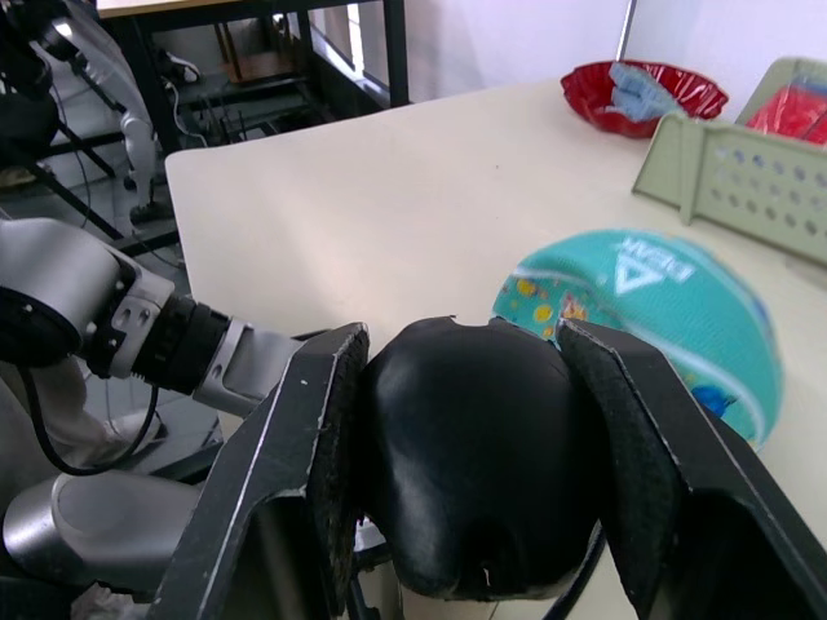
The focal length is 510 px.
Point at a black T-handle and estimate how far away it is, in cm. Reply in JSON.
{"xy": [472, 452], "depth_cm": 6.8}
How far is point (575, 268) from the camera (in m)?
0.325
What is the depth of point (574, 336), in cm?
8.7
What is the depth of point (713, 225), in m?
0.559
